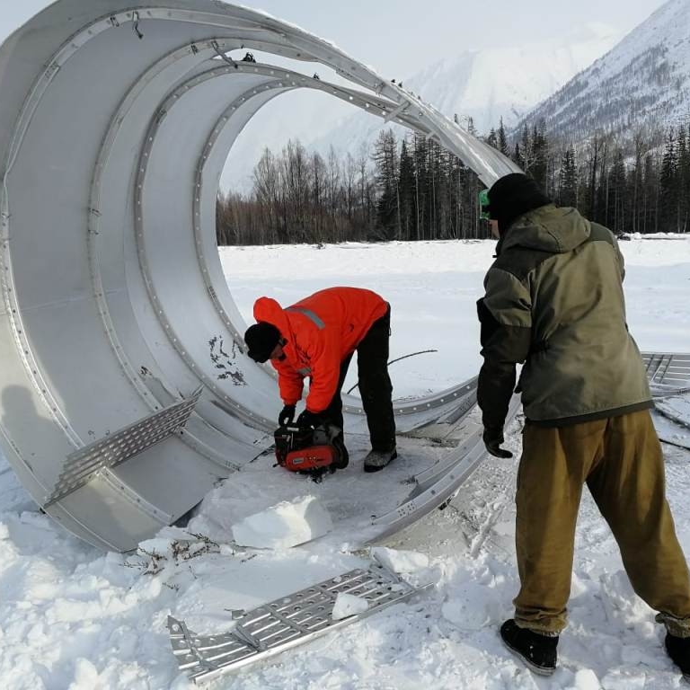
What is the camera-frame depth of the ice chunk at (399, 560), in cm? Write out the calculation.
Edge pixels: (370, 555), (430, 563)
Real span parallel to the image plane ≈ 30.8 cm
Span in the image = sqrt((430 - 370)^2 + (563 - 555)^2) = 61 px
Focal length ≈ 640 px
Distance from the camera = focal length * real span / span in the image = 640 * 30.8 / 61 = 323.1 cm
